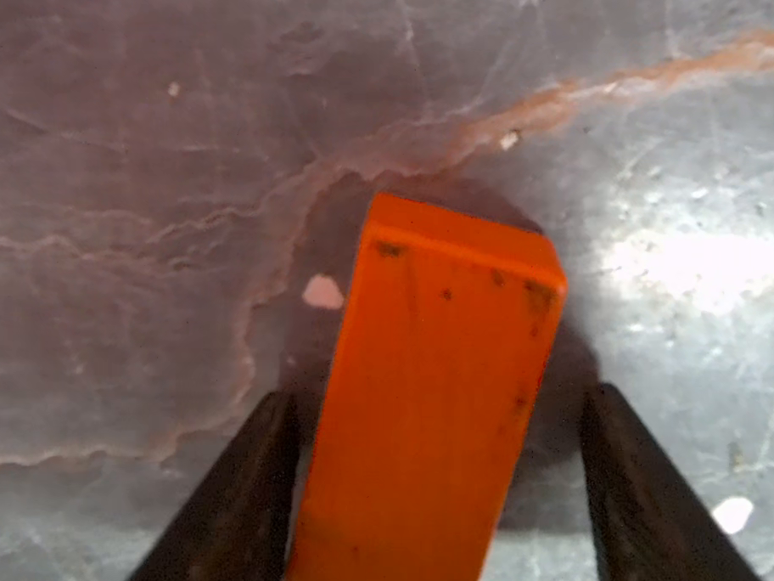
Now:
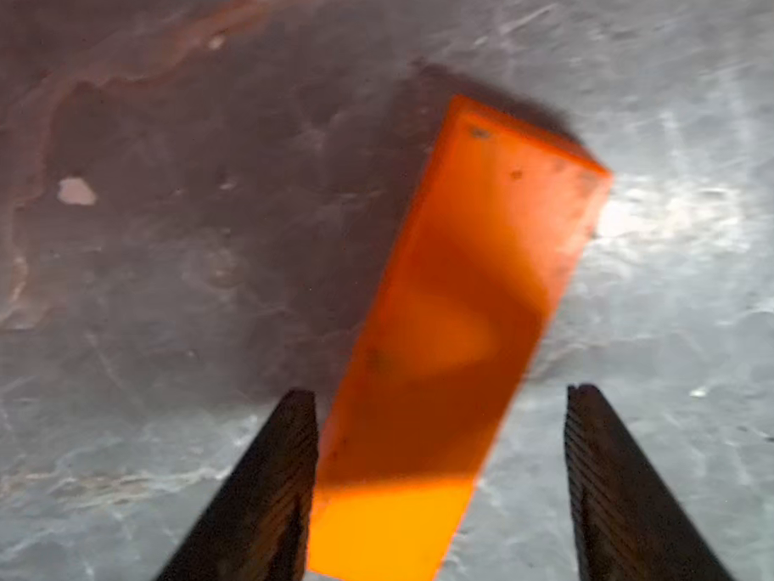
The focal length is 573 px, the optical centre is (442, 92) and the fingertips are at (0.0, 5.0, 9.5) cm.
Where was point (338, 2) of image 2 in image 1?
[655, 108]
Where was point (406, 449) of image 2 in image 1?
out of view
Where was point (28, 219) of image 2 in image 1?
[264, 318]
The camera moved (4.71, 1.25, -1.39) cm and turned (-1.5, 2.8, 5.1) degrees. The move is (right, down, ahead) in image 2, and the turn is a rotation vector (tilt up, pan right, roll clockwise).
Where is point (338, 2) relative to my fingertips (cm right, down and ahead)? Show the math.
Match in image 1: (655, 108)
Lens distortion: small
With the camera's turn undone = (655, 108) rotated by (1.5, -2.8, -5.1) degrees = (624, 75)
Shift in x = 624 - 338 = 286 px
Pixels from centre = 624 - 442 = 182 px
Depth = (focal length · move right - pixels from centre · move ahead) / shift = (573 · 4.71 - 182 · (-1.39)) / 286 = (2698.83 - (-252.98)) / 286 = 2951.81 / 286 = 10.3 cm
Right of the camera = (x - centre x) · depth / focal length = (338 - 442) · 10.3 / 573 = -1.9 cm
Down from the camera = (y - centre y) · depth / focal length = (2 - 92) · 10.3 / 573 = -1.6 cm
Offset = (right, down, depth) - fingertips = (-1.9, -1.6, 10.3) - (0.0, 5.0, 9.5) = (-1.9, -6.6, 0.8) cm
If I closed now, would that point be between the fingertips? no
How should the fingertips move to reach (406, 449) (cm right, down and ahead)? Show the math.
Match in image 1: out of view, so can't triangulate
Depth by eye ≈ 10.3 cm
Right of the camera ≈ -0.6 cm
Down from the camera ≈ 6.0 cm
Offset = (right, down, depth) - fingertips = (-0.6, 6.0, 10.3) - (0.0, 5.0, 9.5) = (-0.6, 1.0, 0.8) cm
If I closed now, would that point be between the fingertips? maybe
